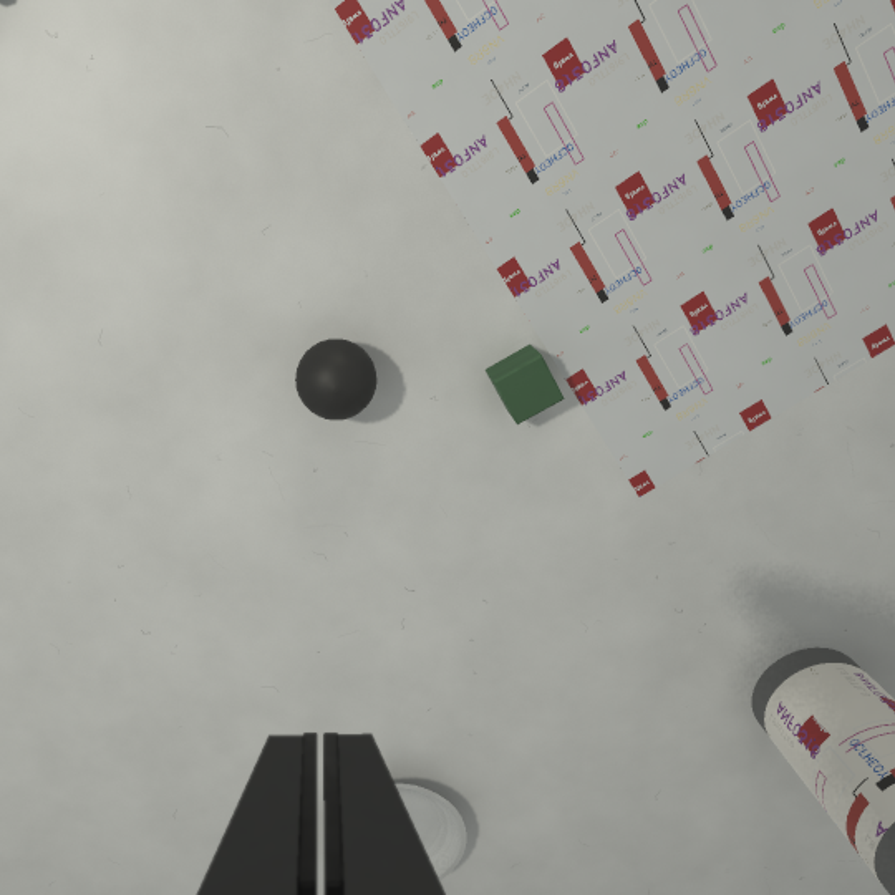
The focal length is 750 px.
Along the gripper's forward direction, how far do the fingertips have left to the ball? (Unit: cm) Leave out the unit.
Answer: 24.6
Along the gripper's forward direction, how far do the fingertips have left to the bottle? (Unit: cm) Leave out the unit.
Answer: 19.8
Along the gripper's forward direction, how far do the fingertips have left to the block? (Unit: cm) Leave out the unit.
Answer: 25.7
